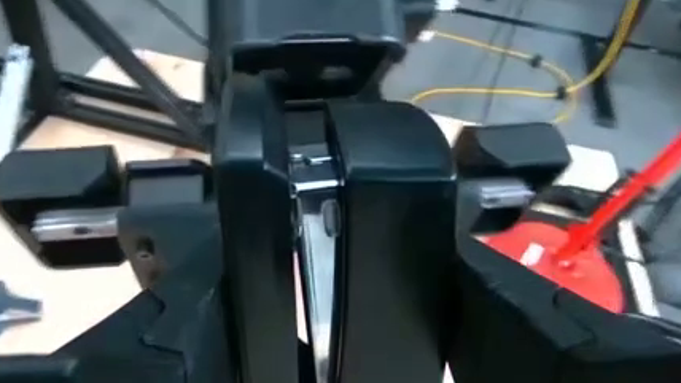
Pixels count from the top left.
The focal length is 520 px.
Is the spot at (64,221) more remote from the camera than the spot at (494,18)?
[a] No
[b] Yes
[a]
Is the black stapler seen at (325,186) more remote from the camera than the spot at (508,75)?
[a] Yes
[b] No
[b]
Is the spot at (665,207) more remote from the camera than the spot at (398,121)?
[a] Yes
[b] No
[a]
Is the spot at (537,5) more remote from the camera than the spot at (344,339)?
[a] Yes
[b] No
[a]
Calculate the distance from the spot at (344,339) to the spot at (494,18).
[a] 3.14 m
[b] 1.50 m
[a]
